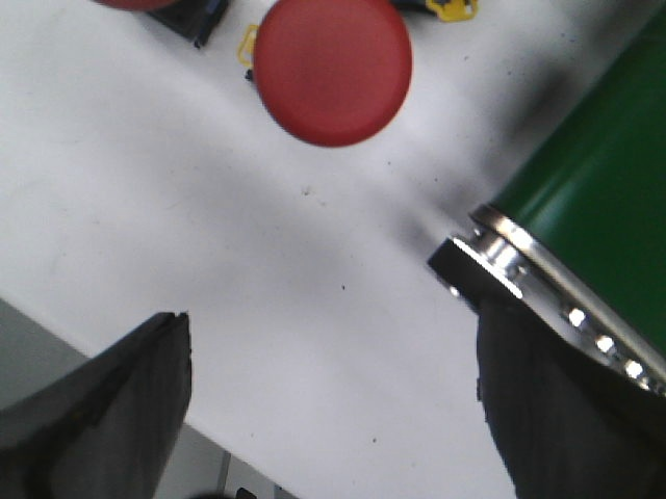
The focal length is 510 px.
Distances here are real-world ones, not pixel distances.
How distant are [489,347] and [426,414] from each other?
4.98 inches

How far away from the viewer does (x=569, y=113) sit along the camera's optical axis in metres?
0.15

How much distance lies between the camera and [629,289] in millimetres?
147

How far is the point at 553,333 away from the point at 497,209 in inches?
2.08

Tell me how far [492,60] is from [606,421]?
0.16 meters

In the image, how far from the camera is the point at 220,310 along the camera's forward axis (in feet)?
0.68

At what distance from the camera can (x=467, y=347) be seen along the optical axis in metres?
0.23

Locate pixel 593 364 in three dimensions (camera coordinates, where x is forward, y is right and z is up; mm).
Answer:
(87, 44, -23)

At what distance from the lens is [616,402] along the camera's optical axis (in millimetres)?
75

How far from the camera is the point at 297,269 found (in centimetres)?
20.7

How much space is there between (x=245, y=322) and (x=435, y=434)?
10.1 centimetres

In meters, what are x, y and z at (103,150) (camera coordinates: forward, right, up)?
(0.188, -0.084, 0.028)

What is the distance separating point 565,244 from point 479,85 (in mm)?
85

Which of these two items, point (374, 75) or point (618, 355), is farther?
point (618, 355)

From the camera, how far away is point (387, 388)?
0.734 ft

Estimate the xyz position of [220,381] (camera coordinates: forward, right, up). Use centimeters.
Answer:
(21.3, -4.7, -6.4)

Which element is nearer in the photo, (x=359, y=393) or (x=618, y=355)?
(x=618, y=355)

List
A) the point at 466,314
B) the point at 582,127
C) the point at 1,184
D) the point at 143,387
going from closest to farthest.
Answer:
1. the point at 143,387
2. the point at 582,127
3. the point at 1,184
4. the point at 466,314

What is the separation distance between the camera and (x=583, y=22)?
0.659ft

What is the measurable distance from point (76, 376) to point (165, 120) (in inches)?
4.94

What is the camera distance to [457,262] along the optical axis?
0.14m

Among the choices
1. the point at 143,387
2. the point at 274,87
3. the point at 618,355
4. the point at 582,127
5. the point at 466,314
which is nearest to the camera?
the point at 143,387

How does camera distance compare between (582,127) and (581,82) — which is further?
(581,82)
